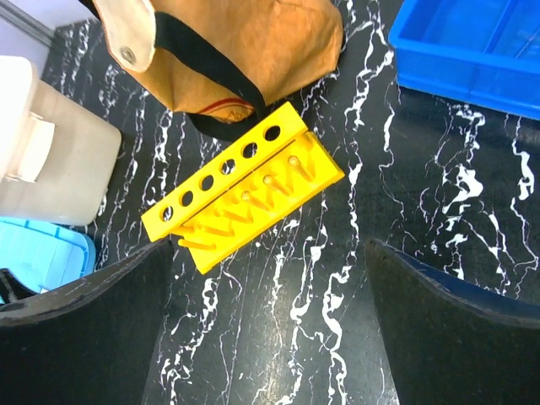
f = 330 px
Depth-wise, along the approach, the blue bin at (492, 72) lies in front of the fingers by 21.8 centimeters.
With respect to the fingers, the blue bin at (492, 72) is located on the right.
